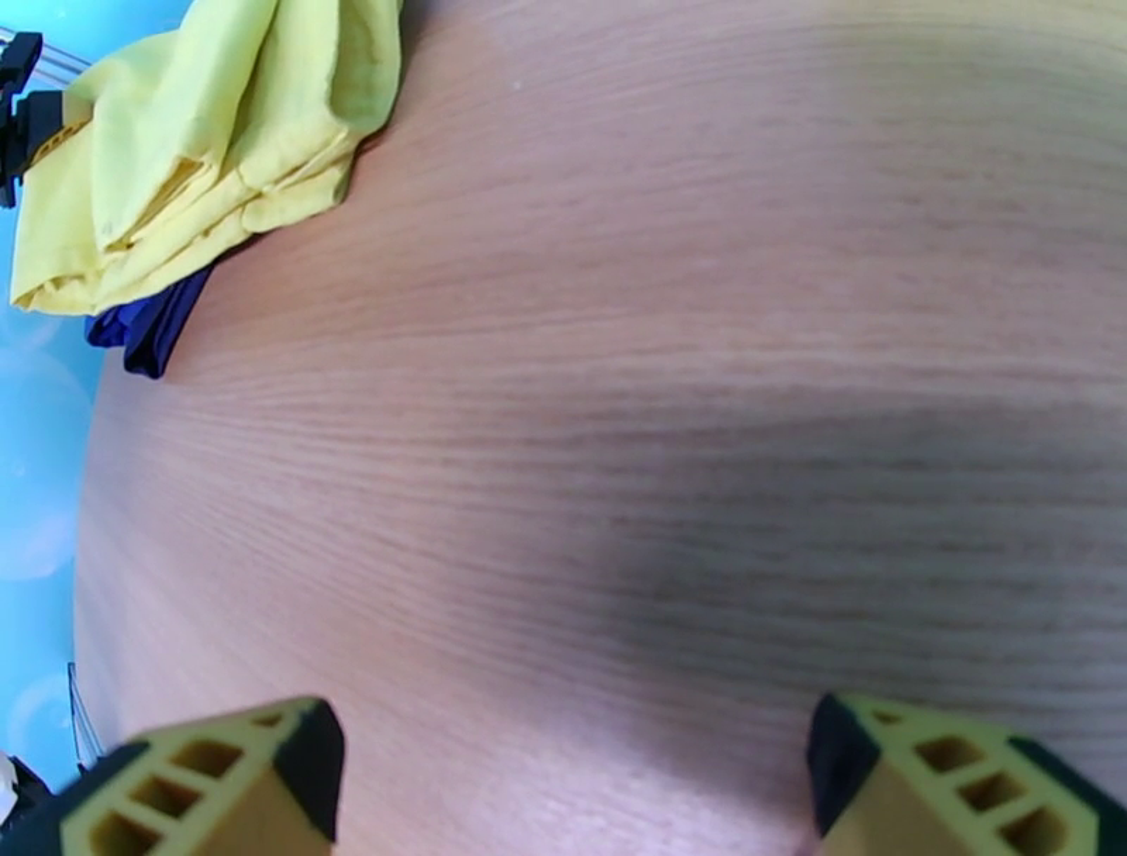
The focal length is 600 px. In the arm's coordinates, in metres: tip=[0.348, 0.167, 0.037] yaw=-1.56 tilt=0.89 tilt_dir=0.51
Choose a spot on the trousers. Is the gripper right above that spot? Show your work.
Trousers: pixel (197, 127)
Where the gripper would land: (652, 711)
Error right in the picture ≈ -0.156 m
Error up in the picture ≈ 0.200 m
Picture right, in the arm's axes = (cos(yaw), sin(yaw)) = (cos(-1.56), sin(-1.56)) = (0.011, -1.000)
Picture up, in the arm's axes = (-sin(yaw), cos(yaw)) = (1.000, 0.011)
Move = error right × picture right + error up × picture up = -0.156 × (0.011, -1.000) + 0.200 × (1.000, 0.011) = (0.198, 0.158) m
New position = tip + move = (0.348, 0.167) + (0.198, 0.158) = (0.546, 0.325) m
Length of the move = √(0.198² + 0.158²) = 0.253 m
Lined up (within 0.02 m)? 0.253 ≥ 0.02, so no
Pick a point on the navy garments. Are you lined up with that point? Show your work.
Navy garments: pixel (150, 330)
Where the gripper would land: (652, 711)
Error right in the picture ≈ -0.319 m
Error up in the picture ≈ 0.173 m
Picture right, in the arm's axes = (cos(yaw), sin(yaw)) = (cos(-1.56), sin(-1.56)) = (0.011, -1.000)
Picture up, in the arm's axes = (-sin(yaw), cos(yaw)) = (1.000, 0.011)
Move = error right × picture right + error up × picture up = -0.319 × (0.011, -1.000) + 0.173 × (1.000, 0.011) = (0.169, 0.321) m
New position = tip + move = (0.348, 0.167) + (0.169, 0.321) = (0.517, 0.488) m
Length of the move = √(0.169² + 0.321²) = 0.363 m
Lined up (within 0.02 m)? 0.363 ≥ 0.02, so no
